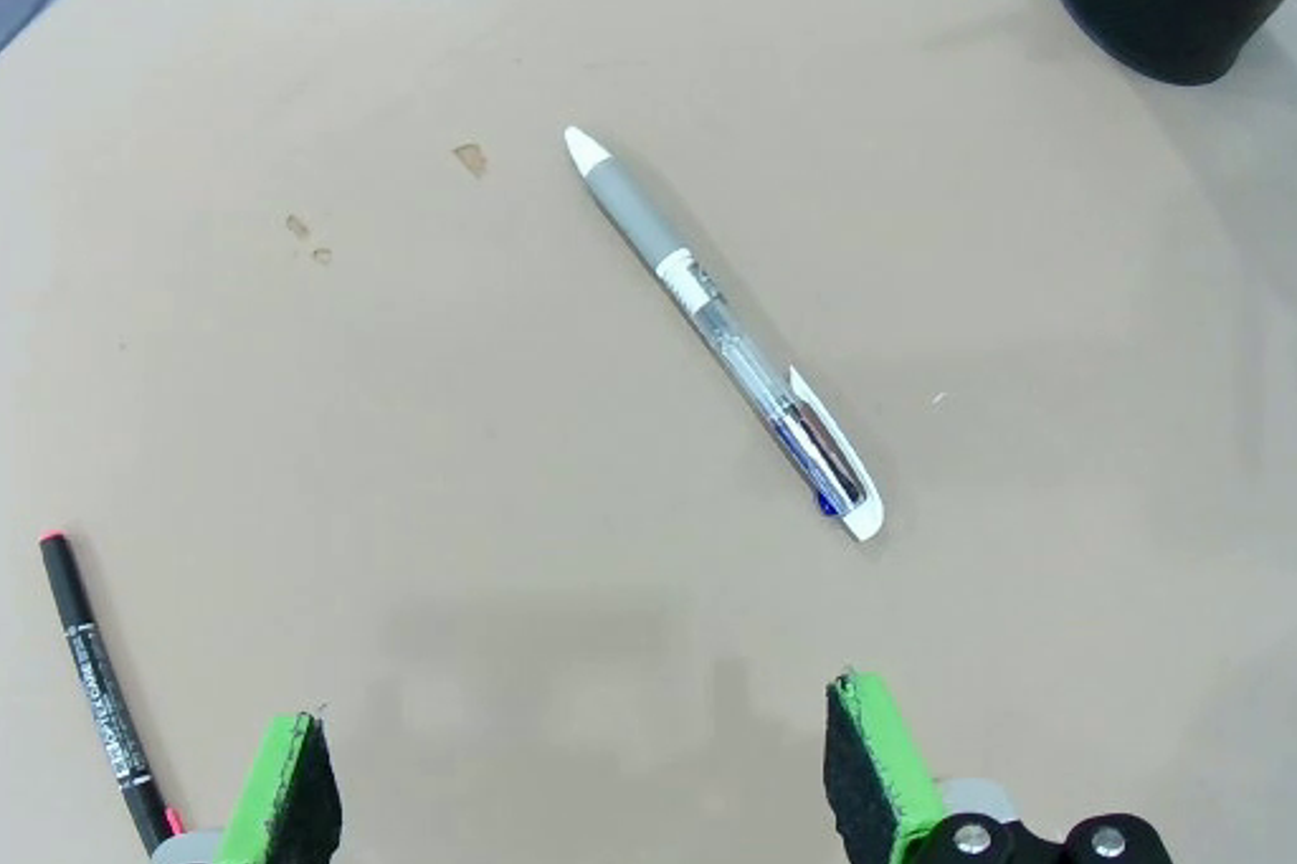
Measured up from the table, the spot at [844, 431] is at 0.0 centimetres.
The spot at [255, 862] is 14.9 centimetres above the table.
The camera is 24.9 centimetres above the table.
